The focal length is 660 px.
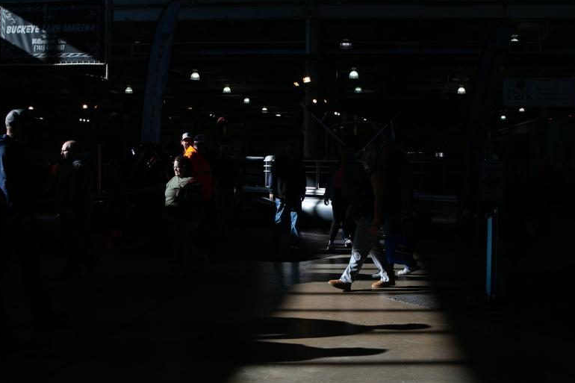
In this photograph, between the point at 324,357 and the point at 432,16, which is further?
the point at 432,16

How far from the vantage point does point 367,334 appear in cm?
597

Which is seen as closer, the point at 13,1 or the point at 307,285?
the point at 307,285

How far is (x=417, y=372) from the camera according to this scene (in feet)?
16.0

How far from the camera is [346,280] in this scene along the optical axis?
26.0 ft

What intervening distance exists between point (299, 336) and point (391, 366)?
1.09m

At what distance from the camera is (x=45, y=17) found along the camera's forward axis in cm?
1644

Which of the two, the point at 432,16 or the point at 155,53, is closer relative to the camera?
the point at 155,53

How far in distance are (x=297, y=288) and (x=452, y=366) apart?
3222 mm

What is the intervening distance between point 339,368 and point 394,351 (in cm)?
69

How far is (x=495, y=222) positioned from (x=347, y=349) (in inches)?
99.9

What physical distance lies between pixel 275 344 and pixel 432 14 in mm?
21084

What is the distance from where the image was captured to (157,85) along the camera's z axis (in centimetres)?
1478

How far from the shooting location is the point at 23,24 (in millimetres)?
16598

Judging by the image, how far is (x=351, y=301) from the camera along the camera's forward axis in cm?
736

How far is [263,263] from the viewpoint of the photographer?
9.91 meters

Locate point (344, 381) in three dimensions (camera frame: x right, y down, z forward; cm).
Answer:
(40, 133, 466)

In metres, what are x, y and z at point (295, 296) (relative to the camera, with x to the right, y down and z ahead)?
(0.09, 1.20, 7.60)

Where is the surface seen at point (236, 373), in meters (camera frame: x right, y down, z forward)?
(-0.37, 1.31, 4.78)

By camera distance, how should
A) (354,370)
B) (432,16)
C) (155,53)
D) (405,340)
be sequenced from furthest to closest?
(432,16) > (155,53) > (405,340) > (354,370)

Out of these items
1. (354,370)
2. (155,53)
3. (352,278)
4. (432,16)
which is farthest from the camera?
(432,16)

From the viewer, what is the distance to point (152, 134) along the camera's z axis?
1444 centimetres

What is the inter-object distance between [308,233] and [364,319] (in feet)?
26.3
